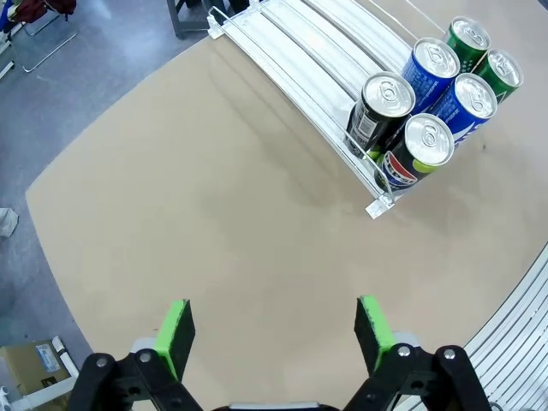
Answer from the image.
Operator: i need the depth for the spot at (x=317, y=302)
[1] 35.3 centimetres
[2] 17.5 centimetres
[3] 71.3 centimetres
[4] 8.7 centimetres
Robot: 1
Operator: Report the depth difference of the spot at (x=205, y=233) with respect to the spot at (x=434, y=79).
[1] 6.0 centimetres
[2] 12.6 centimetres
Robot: 2
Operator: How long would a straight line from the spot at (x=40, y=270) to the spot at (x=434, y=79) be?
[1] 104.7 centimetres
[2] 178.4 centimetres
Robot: 2
